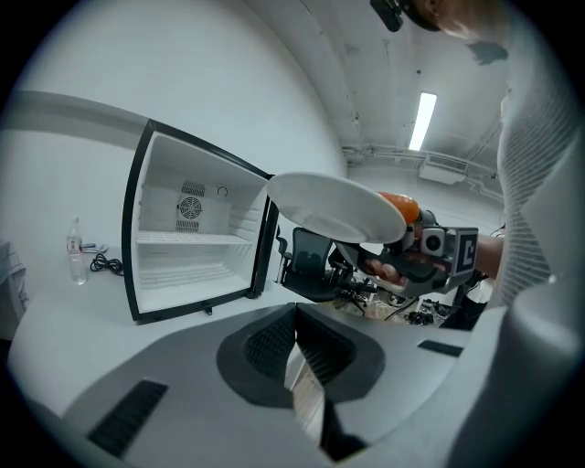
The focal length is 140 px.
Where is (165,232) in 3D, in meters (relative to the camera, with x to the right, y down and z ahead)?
(-0.385, -0.005, 0.332)

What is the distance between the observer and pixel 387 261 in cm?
13.2

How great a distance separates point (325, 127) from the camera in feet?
6.063

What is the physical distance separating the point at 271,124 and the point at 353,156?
8.354 feet

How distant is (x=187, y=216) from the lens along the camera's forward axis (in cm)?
44.1

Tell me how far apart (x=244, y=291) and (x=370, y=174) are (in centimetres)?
368.5

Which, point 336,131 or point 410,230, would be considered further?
point 336,131

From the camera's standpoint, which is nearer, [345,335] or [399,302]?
[345,335]

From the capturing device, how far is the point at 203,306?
353 mm

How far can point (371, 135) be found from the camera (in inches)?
82.64

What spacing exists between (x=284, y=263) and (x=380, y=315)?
1850 mm

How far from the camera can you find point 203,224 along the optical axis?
0.502 meters

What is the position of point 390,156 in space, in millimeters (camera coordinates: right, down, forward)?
(2103, -1674, 2372)

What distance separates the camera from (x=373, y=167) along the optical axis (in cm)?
293.9

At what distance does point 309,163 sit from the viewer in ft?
5.524

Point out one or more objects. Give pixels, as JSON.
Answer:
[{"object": "plate", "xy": [335, 208]}]

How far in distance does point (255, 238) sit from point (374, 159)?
3525 millimetres
